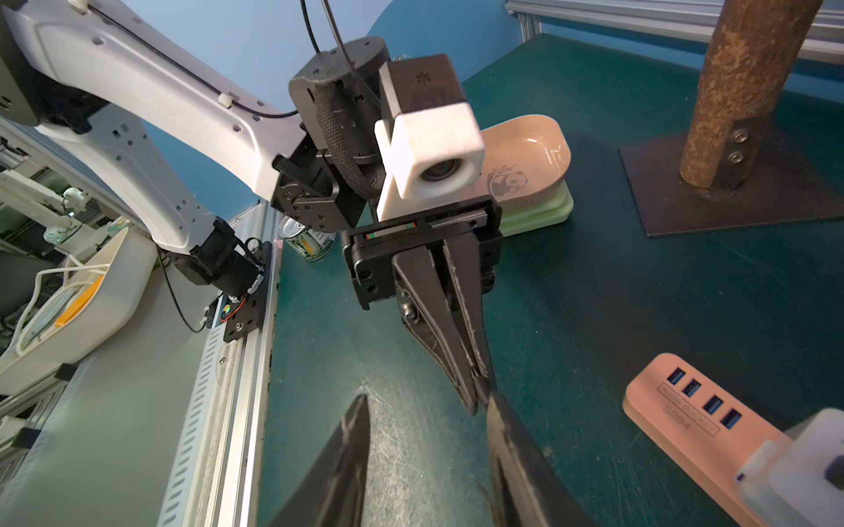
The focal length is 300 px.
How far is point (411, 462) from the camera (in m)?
0.275
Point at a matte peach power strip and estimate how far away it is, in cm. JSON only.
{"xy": [707, 431], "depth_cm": 18.9}
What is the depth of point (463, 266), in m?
0.164
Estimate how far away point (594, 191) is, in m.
0.375
